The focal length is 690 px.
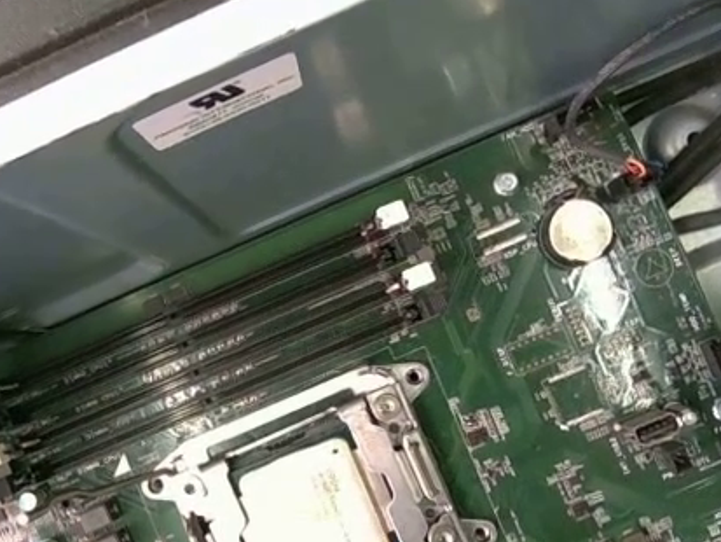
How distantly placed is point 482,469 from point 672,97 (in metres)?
0.144

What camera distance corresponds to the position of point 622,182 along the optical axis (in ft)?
0.751

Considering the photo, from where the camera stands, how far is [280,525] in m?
0.214

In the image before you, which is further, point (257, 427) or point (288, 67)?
point (257, 427)

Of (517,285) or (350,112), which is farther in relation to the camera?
(517,285)

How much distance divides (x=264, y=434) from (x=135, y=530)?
5.5 cm

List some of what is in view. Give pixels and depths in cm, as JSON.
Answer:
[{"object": "cover", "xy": [435, 493], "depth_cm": 21.7}, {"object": "cpu", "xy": [313, 511], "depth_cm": 21.5}]

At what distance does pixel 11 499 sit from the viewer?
0.220 m

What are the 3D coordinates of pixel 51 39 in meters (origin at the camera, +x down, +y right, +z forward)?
(-0.028, -0.037, 0.083)

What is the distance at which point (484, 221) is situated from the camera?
23.3cm

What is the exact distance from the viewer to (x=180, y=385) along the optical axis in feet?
0.739

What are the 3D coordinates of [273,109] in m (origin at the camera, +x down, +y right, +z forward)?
(-0.031, -0.017, 0.137)

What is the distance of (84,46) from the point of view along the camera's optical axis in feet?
0.276

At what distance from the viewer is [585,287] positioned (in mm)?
231

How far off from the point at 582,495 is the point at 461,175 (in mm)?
111

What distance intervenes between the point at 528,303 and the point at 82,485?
0.161 metres

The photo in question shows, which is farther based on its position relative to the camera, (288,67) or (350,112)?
(350,112)

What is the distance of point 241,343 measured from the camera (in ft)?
0.742
